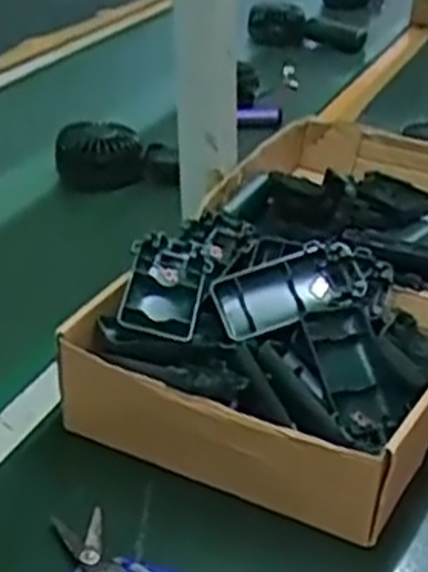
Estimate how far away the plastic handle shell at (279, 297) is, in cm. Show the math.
Endpoints: (217, 314), (358, 262)
True size: about 9.6 cm
Apparent size = sqrt((358 - 217)^2 + (314 - 262)^2) = 150 px
Focal length: about 910 px
Distance = focal length * true size / apparent size = 910 * 9.6 / 150 = 58.2 cm
